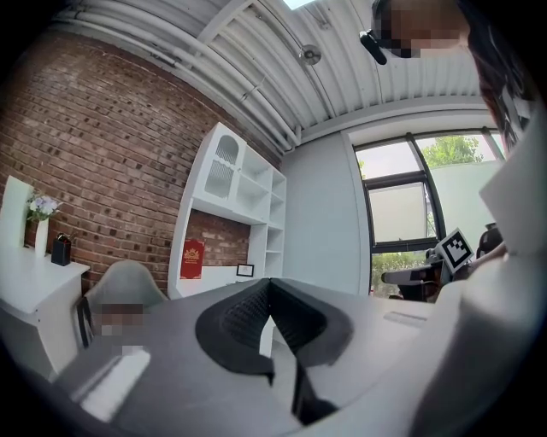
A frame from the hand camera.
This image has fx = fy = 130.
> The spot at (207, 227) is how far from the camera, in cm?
103.9 cm.
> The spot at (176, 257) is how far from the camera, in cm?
62.0 cm.
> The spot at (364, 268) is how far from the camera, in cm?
109.9 cm.
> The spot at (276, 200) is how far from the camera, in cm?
148.4 cm.
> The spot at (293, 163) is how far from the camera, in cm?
197.7 cm.
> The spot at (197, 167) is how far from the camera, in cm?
76.8 cm.
